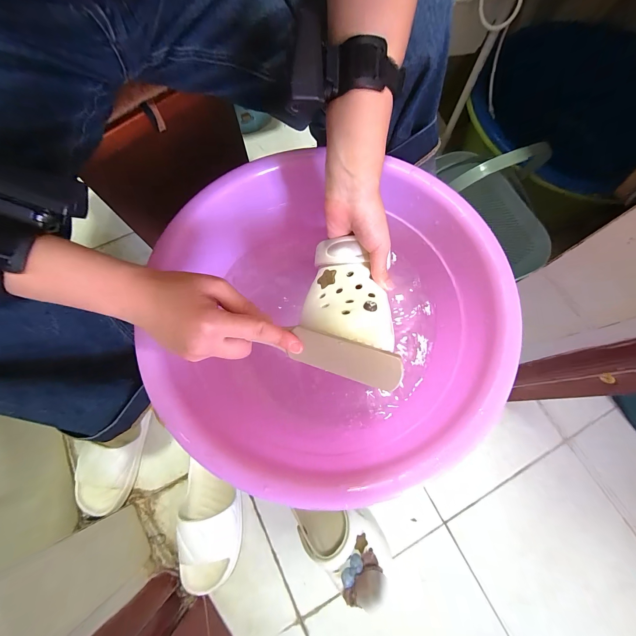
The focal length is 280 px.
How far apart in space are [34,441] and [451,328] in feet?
2.366

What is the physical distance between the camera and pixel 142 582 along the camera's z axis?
0.467 m

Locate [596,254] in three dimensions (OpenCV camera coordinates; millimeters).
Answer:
(326, -75, 332)

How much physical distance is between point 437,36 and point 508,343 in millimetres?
325

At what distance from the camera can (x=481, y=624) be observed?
480 mm

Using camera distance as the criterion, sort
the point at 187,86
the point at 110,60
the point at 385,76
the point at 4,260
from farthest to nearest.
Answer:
the point at 187,86, the point at 110,60, the point at 385,76, the point at 4,260

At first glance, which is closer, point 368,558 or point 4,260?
point 4,260

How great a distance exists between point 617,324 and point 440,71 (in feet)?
1.200

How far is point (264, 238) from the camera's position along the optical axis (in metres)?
0.458

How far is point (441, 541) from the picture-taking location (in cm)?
51.9

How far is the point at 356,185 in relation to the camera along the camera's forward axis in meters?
0.266

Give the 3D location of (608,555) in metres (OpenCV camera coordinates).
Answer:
(0.530, 0.433, 0.516)

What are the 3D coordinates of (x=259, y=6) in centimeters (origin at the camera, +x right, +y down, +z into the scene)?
(-6.1, -32.8, 29.8)

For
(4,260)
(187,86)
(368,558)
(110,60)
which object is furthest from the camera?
(368,558)

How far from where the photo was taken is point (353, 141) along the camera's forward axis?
0.838 feet

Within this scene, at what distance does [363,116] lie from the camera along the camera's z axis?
249mm

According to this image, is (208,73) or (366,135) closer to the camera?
(366,135)

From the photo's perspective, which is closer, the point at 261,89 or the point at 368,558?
the point at 261,89

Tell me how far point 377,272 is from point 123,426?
422 mm

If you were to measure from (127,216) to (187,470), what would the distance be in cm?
51.3

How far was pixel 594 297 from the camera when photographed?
1.156 feet

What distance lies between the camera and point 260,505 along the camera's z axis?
1.758 feet

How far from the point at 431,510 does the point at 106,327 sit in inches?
25.35
